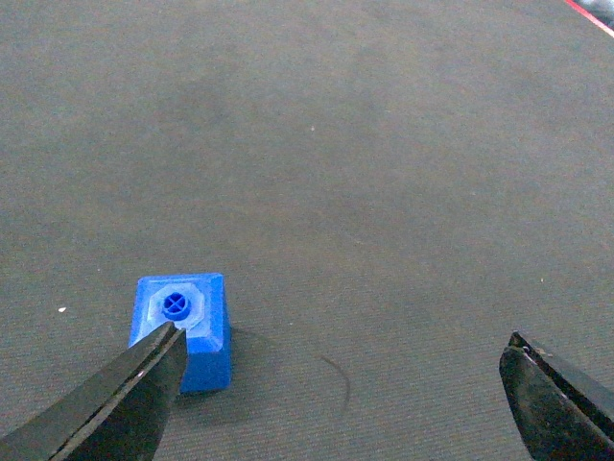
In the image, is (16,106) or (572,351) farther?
(16,106)

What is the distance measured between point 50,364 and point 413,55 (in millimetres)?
574

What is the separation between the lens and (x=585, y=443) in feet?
0.24

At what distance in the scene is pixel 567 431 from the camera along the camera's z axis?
7.7cm

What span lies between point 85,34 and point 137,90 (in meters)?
0.15

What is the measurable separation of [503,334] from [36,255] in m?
0.35

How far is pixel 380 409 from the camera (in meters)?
0.25

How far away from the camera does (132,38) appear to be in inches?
19.56

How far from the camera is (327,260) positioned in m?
0.31

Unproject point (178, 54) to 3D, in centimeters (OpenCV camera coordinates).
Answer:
(-17.2, -23.7, 48.8)

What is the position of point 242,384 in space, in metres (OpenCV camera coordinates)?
(-0.046, 0.091, 0.245)

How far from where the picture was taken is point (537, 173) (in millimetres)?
425

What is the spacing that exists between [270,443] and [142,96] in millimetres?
377

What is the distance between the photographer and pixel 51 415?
68 mm

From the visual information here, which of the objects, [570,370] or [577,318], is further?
[577,318]

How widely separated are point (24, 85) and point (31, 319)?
29.2cm

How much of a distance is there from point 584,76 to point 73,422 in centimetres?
76.1

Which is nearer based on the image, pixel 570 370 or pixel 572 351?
pixel 570 370

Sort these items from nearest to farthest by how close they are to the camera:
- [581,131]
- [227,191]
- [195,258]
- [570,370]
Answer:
1. [570,370]
2. [195,258]
3. [227,191]
4. [581,131]

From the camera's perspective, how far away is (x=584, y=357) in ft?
0.94

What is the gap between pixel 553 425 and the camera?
3.20 inches

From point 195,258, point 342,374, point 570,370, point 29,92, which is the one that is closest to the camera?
point 570,370

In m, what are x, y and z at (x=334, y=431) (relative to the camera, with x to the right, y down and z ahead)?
(0.012, 0.117, 0.235)
